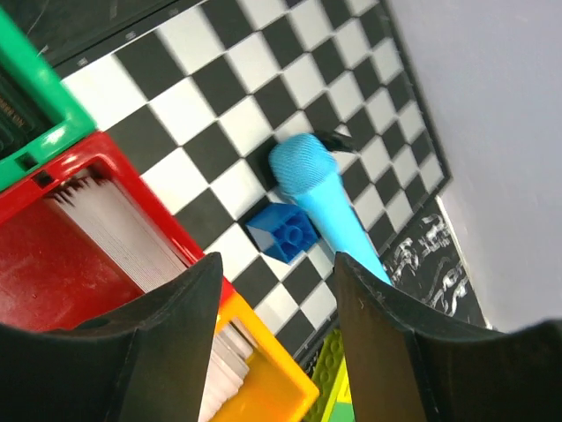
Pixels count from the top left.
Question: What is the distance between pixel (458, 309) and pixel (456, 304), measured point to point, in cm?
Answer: It's about 1.2 centimeters.

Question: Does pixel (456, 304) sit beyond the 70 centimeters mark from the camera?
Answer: No.

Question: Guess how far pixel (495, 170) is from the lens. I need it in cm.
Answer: Close to 38.5 centimeters.

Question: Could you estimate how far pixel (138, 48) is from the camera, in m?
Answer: About 0.233 meters.

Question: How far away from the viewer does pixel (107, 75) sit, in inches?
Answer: It's about 8.9 inches away.

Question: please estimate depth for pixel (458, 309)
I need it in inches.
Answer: I'd say 20.5 inches.

